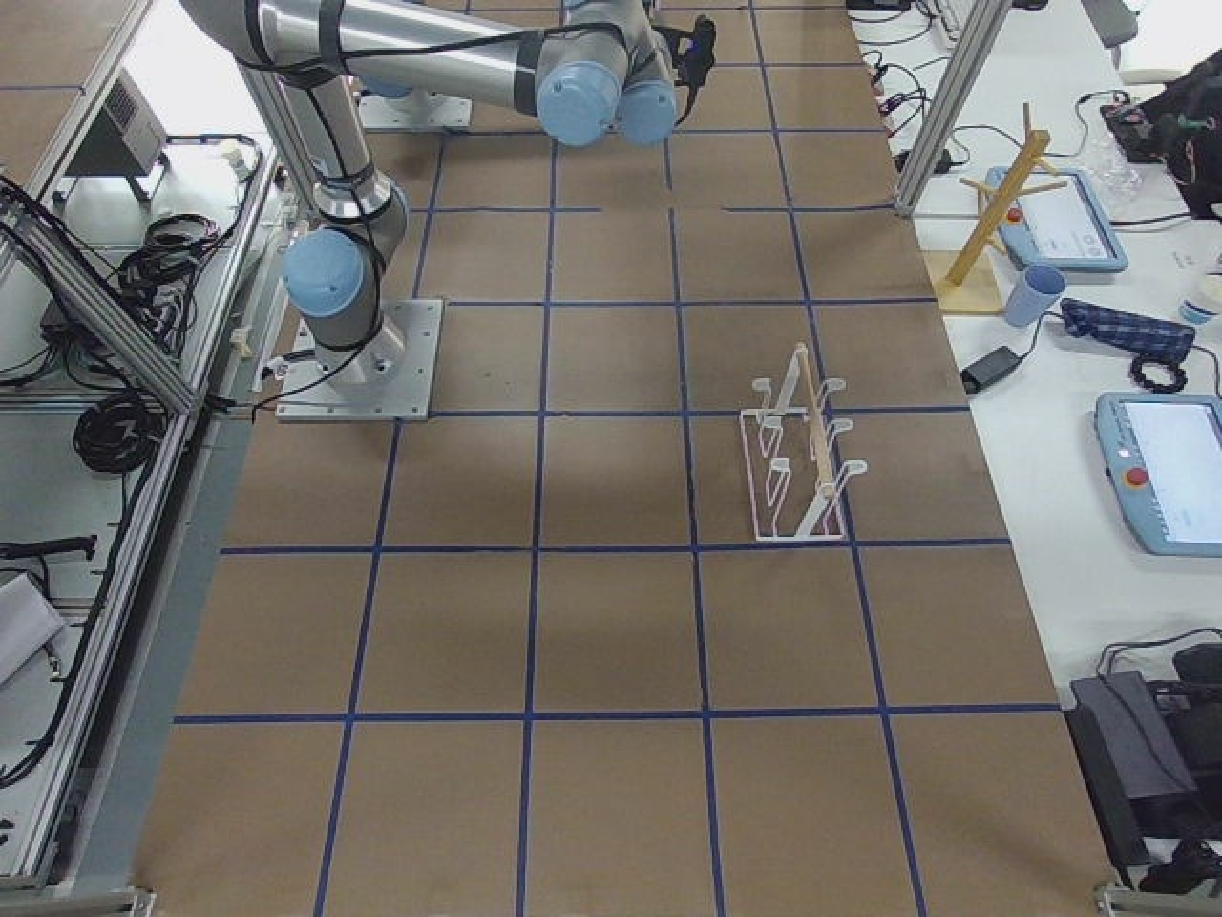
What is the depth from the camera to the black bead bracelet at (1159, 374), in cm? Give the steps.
Edges: (1132, 369), (1186, 380)
True span ~ 9.7 cm
Span in pixels = sqrt((1186 - 1132)**2 + (380 - 369)**2) = 55 px
Focal length ~ 700 px
Depth = focal length * true span / span in pixels = 700 * 9.7 / 55 = 123.5 cm
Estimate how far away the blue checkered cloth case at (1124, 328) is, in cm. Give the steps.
Edges: (1060, 312), (1189, 345)
True span ~ 23.4 cm
Span in pixels = sqrt((1189 - 1060)**2 + (345 - 312)**2) = 133 px
Depth = focal length * true span / span in pixels = 700 * 23.4 / 133 = 123.2 cm
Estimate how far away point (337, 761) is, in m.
0.915
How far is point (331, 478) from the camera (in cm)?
112.2
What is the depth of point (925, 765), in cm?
91.0
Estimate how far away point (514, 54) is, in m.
0.680
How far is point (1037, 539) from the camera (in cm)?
114.5
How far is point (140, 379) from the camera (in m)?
1.897
